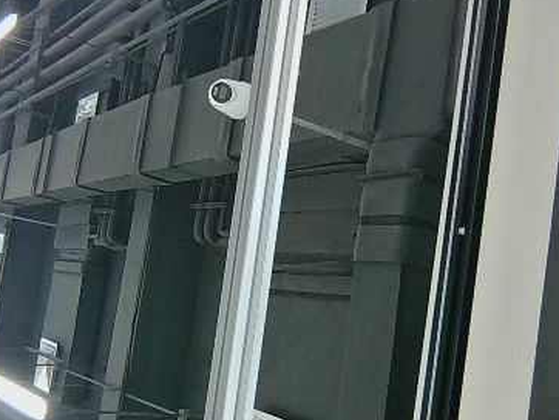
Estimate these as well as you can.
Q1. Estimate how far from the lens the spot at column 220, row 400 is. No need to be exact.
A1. 0.95 meters

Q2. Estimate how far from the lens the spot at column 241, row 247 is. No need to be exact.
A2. 0.99 meters

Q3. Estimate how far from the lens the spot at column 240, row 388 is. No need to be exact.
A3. 0.96 meters

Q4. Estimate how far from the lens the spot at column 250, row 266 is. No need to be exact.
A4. 0.98 meters

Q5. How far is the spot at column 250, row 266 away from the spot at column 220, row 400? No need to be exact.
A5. 0.19 meters

